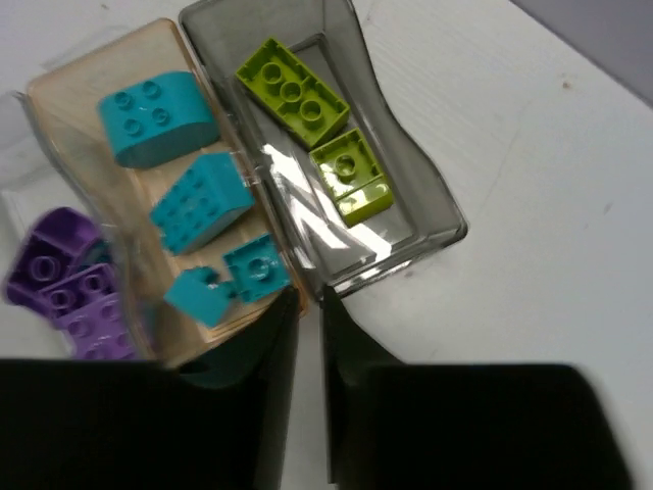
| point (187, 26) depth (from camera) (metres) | 0.194 |
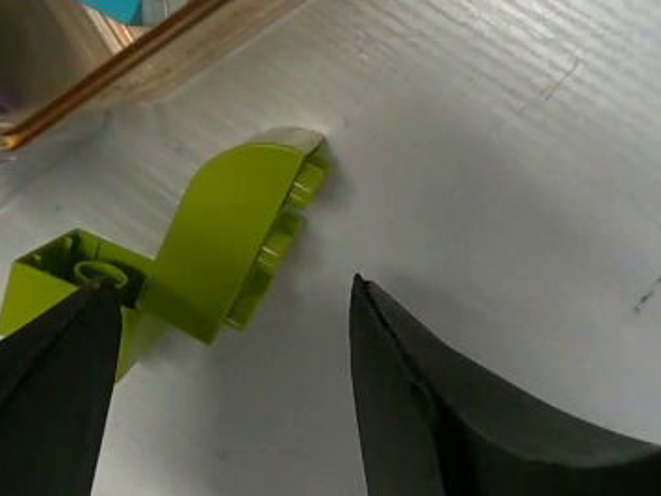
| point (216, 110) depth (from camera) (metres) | 0.176 |
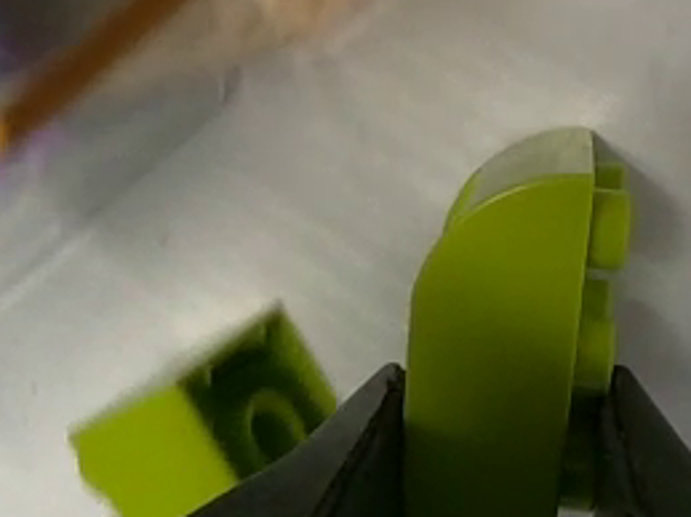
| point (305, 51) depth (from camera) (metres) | 0.152 |
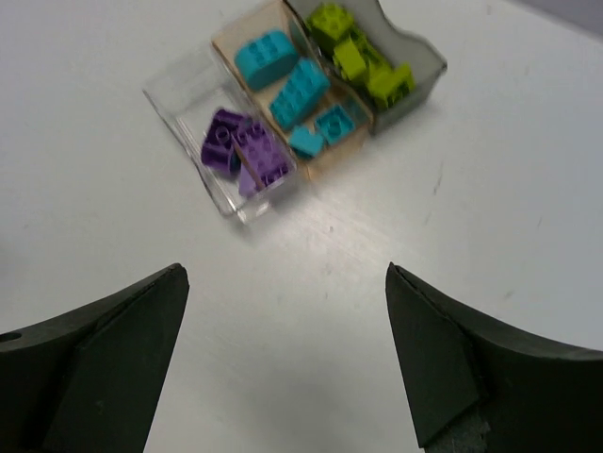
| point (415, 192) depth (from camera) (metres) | 0.381 |
